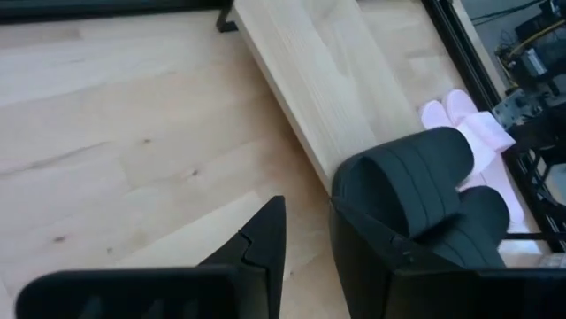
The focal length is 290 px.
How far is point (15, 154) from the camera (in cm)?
20.8
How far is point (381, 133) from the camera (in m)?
0.347
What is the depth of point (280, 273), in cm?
8.4
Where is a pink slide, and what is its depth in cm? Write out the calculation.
Position in the image: (456, 113)
Edges: (447, 94), (518, 222)
Size in pixels = √((518 − 447)² + (222 − 94)²) = 146 px
True size ≈ 26.6 cm
Depth = focal length × true size ÷ size in pixels = 290 × 26.6 ÷ 146 = 52.8 cm
